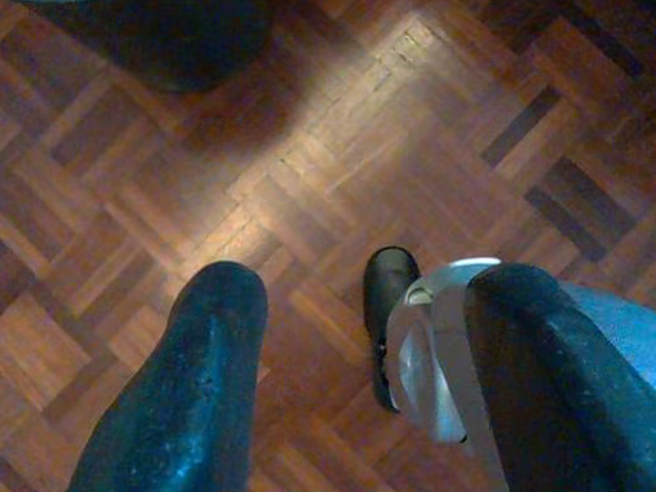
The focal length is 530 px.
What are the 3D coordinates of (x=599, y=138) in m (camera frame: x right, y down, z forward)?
(0.337, -0.133, 0.643)

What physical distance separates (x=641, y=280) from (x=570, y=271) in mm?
88

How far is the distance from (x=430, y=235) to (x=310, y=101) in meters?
0.23

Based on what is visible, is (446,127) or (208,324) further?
(446,127)

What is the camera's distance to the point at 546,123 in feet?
2.12

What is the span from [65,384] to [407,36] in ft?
2.02

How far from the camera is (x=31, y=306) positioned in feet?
2.15

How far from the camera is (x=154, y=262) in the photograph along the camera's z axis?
0.66 meters

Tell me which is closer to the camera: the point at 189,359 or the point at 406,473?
the point at 189,359

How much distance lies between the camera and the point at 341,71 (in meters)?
0.66

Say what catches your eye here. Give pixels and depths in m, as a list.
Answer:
- parquet floor (106, 212): 0.662 m

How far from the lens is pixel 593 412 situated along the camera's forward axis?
6.2 centimetres

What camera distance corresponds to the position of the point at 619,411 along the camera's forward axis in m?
0.06

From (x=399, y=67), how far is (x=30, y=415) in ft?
2.10

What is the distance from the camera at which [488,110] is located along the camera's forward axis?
649mm

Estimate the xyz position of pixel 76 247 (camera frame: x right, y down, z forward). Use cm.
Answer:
(-32.3, 0.2, 66.1)

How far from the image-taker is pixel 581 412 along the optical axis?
63 millimetres

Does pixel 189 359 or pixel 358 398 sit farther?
pixel 358 398
